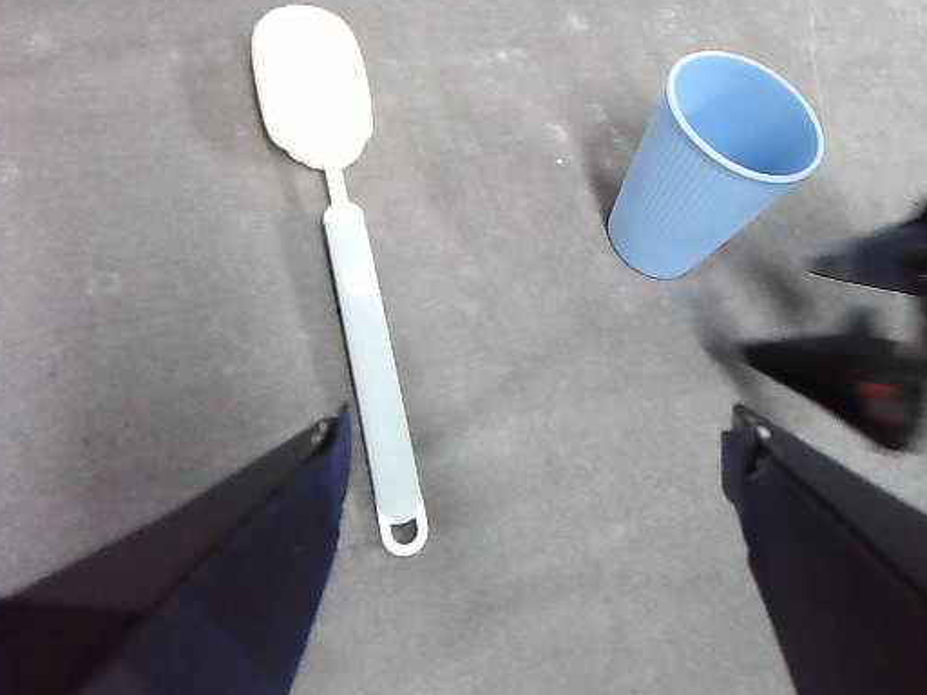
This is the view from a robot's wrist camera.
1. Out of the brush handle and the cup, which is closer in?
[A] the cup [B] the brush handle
[B]
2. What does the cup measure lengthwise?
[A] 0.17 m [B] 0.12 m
[B]
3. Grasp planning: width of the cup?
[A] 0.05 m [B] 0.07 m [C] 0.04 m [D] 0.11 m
[B]
